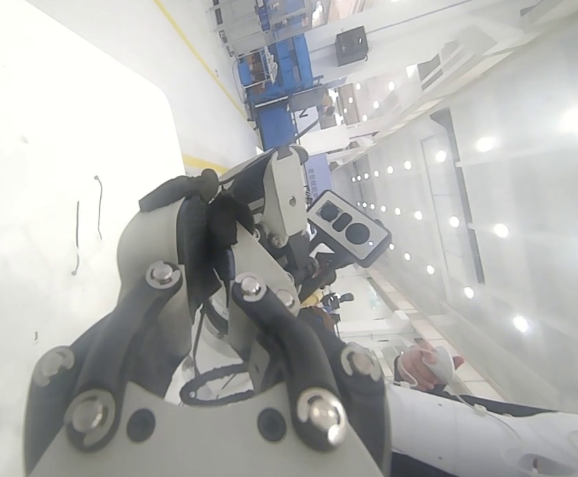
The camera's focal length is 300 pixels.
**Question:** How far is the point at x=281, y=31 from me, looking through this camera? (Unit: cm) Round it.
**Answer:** 455

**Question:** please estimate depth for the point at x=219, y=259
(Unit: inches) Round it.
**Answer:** 5

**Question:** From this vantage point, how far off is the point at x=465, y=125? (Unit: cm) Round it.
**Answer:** 543

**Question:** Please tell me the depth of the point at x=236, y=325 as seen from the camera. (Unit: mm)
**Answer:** 96

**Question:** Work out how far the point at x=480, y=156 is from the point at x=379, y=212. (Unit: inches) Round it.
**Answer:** 84

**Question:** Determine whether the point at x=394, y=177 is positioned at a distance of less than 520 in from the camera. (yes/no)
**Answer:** yes

